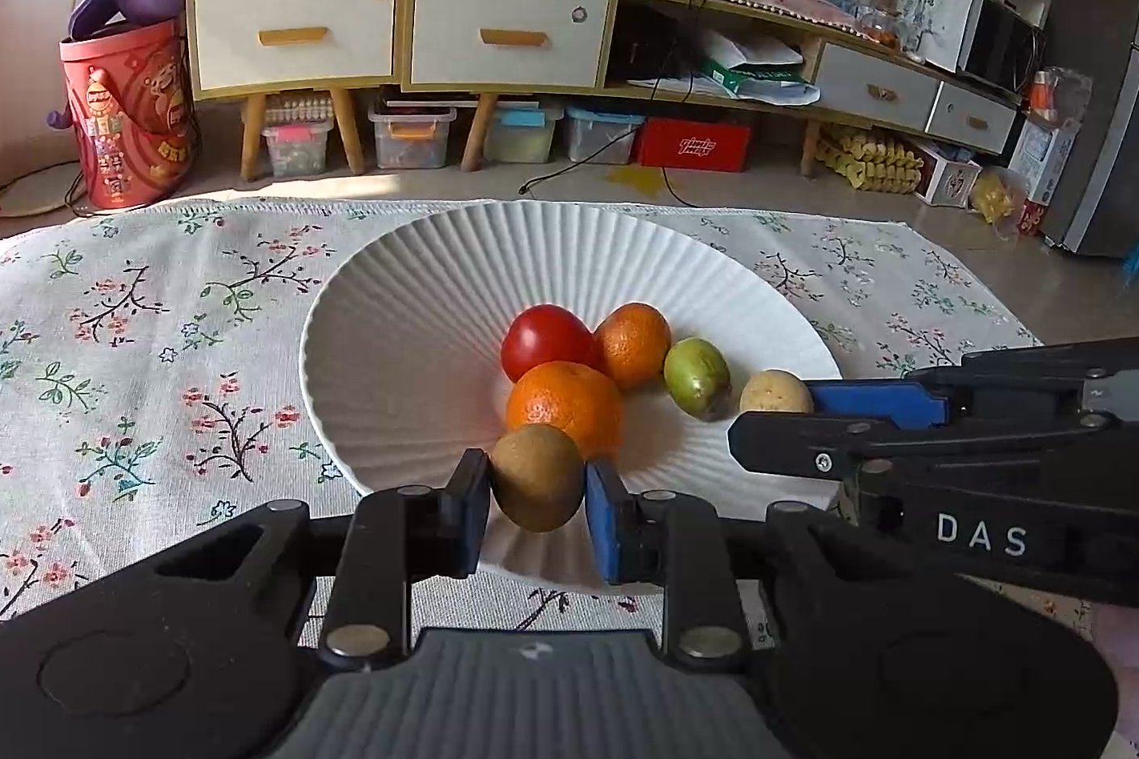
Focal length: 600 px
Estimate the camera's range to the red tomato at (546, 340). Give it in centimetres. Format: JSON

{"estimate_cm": 21.9}

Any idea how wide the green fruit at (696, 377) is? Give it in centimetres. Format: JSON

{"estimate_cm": 2.6}

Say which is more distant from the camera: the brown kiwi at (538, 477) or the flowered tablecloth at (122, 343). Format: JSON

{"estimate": "flowered tablecloth"}

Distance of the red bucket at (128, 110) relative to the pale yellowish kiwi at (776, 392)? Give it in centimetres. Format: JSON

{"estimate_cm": 110.9}

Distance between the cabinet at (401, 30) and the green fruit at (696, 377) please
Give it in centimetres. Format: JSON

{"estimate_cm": 91.3}

